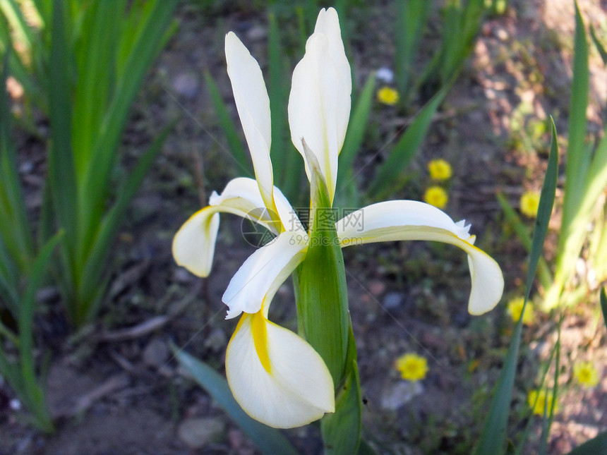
- Measure longest side of the small pebble at (x=400, y=394). Give it in centimetres. Reply in plain English.
- At full length, the small pebble at (x=400, y=394) measures close to 2.3 centimeters.
- Would the white iris flower at (x=249, y=293) go between two walls 20 centimeters apart? (Y/N)
- Y
- How broad is the green leaf at (x=322, y=281)? Give it in centimetres. Reply in plain English.
- The true width of the green leaf at (x=322, y=281) is 1.5 centimeters.
- How distant is the white iris flower at (x=249, y=293) from the iris petal at (x=322, y=96)? Give it in centimetres. Reply in plain English.
- Taking depth into account, the iris petal at (x=322, y=96) and the white iris flower at (x=249, y=293) are 6.3 centimeters apart.
- For this image, determine the depth of the green leaf at (x=322, y=281). Give it in centimetres. Reply in plain English.
- From the viewpoint of this photo, the green leaf at (x=322, y=281) is 22.4 centimeters away.
- Need the farther of the small pebble at (x=400, y=394) and the white iris flower at (x=249, y=293) from the camera. Reply in plain English.
- In this photo, of the small pebble at (x=400, y=394) and the white iris flower at (x=249, y=293), the more distant one is the small pebble.
- Ignore everything else; how wide is the iris petal at (x=322, y=96)? Give it in centimetres. Reply in plain English.
- The iris petal at (x=322, y=96) measures 1.8 centimeters across.
- In this picture, how far from the camera is the iris petal at (x=322, y=96)? Give it in centimetres. Reply in plain English.
- The z-distance from the camera to the iris petal at (x=322, y=96) is 21.6 centimeters.
